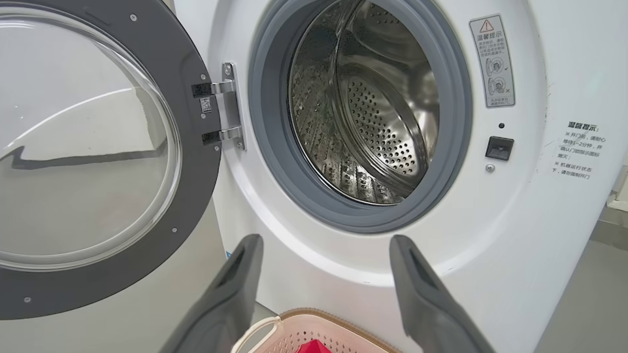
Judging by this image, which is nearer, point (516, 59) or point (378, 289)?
point (516, 59)

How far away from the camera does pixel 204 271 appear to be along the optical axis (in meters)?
0.837

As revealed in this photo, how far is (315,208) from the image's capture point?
0.508 meters

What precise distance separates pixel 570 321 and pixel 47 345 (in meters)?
1.099

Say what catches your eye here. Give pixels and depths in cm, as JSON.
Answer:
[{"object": "basket", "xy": [344, 342], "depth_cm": 50.8}, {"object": "door", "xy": [48, 146], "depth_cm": 36.0}, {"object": "drum", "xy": [368, 106], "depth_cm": 74.7}]

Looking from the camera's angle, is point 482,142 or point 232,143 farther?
point 232,143

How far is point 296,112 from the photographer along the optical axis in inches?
22.51

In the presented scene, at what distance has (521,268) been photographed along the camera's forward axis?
323mm

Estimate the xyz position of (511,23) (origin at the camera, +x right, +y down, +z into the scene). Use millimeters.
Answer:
(165, -128, 271)

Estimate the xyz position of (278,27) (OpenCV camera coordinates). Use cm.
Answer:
(-4.7, -18.9, 41.6)

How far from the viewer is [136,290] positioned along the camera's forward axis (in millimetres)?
783

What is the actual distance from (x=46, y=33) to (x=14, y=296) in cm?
30.7

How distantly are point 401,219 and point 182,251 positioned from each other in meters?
0.728

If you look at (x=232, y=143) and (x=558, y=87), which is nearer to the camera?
(x=558, y=87)

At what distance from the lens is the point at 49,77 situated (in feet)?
1.127

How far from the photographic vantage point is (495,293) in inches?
13.75

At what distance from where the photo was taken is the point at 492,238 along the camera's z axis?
334mm

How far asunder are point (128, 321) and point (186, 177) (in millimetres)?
440
